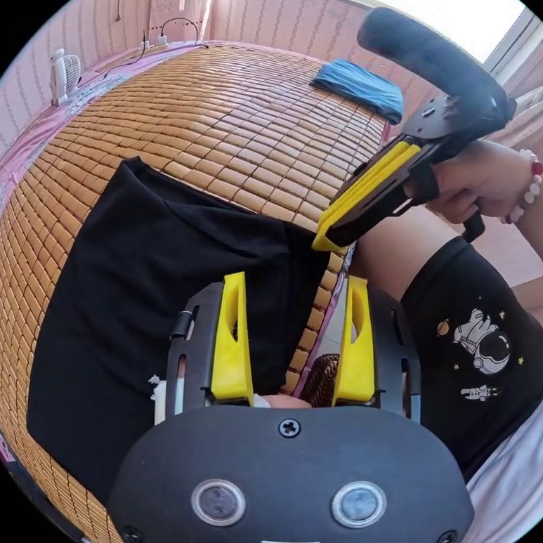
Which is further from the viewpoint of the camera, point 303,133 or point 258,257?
point 303,133

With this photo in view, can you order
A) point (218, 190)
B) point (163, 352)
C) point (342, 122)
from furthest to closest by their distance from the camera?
point (342, 122) → point (218, 190) → point (163, 352)

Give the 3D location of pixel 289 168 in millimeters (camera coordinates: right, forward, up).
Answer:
(24, 276, 155)

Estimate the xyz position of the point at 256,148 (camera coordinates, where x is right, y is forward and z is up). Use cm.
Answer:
(-3.0, 28.3, 19.6)

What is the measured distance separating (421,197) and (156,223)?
0.253 metres

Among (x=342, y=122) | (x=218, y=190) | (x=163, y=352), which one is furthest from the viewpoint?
(x=342, y=122)

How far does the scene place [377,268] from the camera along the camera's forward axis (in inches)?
9.24

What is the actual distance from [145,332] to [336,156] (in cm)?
37.2

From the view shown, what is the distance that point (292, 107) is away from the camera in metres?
0.343

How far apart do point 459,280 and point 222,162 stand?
0.339 metres

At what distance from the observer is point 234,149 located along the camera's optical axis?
278mm

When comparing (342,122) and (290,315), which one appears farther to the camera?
(342,122)

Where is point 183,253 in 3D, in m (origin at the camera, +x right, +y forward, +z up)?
(-0.095, 0.204, 0.020)

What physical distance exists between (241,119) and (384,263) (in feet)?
1.157

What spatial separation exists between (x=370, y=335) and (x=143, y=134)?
46.0 centimetres

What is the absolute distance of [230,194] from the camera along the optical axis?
0.248 m

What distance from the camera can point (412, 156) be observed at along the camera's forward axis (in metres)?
0.087

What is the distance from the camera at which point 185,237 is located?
8.30 inches

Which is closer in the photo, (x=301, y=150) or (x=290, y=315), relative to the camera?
(x=290, y=315)

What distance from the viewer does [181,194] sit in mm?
237

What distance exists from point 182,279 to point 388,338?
0.188 m

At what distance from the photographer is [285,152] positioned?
0.287 m

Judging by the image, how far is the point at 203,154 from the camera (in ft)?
0.883
